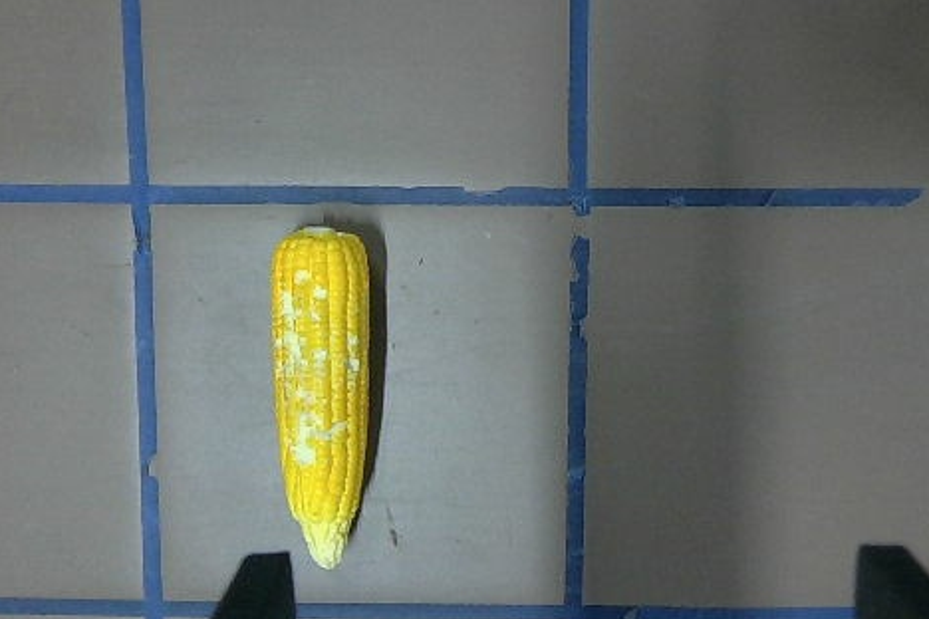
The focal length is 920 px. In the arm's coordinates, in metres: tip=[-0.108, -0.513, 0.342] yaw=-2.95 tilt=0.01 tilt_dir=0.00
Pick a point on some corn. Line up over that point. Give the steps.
Corn: pixel (320, 262)
Going straight down, the gripper lands at: (525, 282)
Error right in the picture ≈ -0.104 m
Error up in the picture ≈ 0.017 m
Picture right, in the arm's axes = (cos(yaw), sin(yaw)) = (cos(-2.95), sin(-2.95)) = (-0.982, -0.190)
Picture up, in the arm's axes = (-sin(yaw), cos(yaw)) = (0.190, -0.982)
Move = error right · picture right + error up · picture up = -0.104 · (-0.982, -0.190) + 0.017 · (0.190, -0.982) = (0.105, 0.003) m
Goal = tip + move = (-0.108, -0.513) + (0.105, 0.003) = (-0.003, -0.510) m
Distance to move = √(0.105² + 0.003²) = 0.105 m
Lined up before moving (within 0.02 m)? 0.105 ≥ 0.02, so no
